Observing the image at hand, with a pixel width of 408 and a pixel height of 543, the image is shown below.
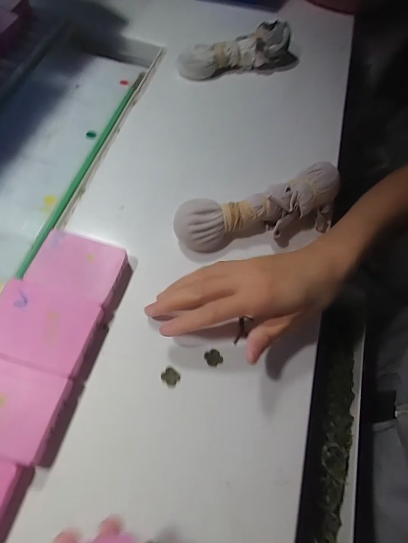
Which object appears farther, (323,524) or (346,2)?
(346,2)

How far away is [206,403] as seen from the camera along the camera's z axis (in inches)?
10.33

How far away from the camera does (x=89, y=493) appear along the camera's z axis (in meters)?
0.224

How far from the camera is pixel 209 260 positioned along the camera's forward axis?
322 mm

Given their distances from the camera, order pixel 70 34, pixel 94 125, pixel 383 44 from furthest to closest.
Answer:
pixel 383 44
pixel 70 34
pixel 94 125

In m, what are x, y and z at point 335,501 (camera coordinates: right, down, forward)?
(0.114, 0.200, 0.284)

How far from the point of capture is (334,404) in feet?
1.028

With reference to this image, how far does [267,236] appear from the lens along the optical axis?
1.096 feet

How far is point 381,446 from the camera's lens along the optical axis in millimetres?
341

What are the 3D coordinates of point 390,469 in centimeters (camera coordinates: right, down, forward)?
(18.7, 19.9, 32.8)

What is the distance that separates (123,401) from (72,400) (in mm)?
38

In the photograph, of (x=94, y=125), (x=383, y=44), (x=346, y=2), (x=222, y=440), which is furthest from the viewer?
(x=383, y=44)

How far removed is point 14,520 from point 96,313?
5.64 inches

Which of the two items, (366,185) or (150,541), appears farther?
(366,185)

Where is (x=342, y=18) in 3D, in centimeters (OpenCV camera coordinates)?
(21.1, -38.5, 50.3)

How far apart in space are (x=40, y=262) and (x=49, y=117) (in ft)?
0.612

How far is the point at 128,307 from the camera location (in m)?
0.289

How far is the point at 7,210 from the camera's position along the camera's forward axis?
0.306 metres

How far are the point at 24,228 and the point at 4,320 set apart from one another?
91 millimetres

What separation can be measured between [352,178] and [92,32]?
0.586 m

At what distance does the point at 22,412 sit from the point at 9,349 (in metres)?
0.046

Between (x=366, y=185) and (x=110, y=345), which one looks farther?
(x=366, y=185)

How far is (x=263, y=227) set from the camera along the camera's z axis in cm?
33.3
